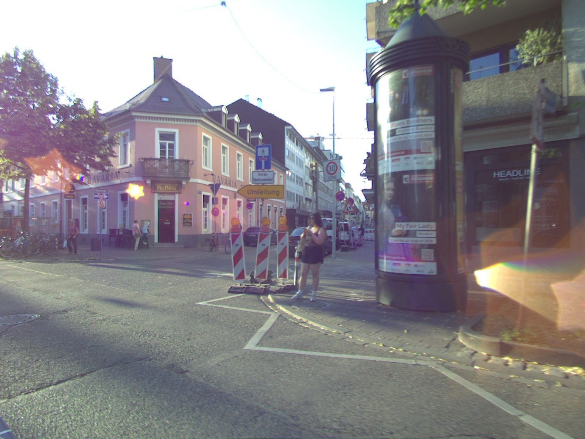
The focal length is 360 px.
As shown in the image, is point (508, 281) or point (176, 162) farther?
point (176, 162)

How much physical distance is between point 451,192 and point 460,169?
454 mm

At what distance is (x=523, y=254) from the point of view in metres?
10.0

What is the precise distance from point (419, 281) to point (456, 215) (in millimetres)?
1202

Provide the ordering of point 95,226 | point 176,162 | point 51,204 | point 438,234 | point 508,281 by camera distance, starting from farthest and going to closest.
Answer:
point 51,204 > point 95,226 > point 176,162 > point 508,281 > point 438,234

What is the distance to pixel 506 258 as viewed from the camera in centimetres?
1021

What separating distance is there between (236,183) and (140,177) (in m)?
9.18

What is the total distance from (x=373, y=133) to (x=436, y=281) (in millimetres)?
2792

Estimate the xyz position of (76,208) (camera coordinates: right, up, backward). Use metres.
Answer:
(-16.94, 0.81, -27.31)

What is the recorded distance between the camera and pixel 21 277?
10.5m

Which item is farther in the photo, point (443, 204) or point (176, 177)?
point (176, 177)

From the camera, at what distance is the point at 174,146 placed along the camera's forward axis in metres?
23.0

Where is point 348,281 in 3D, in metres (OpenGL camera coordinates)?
(1.41, -1.55, -9.48)

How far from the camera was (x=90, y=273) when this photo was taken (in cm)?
1133

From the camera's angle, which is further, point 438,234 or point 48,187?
point 48,187

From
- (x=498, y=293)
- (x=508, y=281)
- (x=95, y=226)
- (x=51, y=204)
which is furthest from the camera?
(x=51, y=204)

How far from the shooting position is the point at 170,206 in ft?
75.3

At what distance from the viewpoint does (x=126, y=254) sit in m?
19.4

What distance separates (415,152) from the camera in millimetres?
6203

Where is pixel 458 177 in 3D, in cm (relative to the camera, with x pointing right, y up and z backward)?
(267, 65, -615)

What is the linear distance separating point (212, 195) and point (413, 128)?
20.7 meters

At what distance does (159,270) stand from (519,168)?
431 inches

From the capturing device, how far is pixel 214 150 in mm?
25961
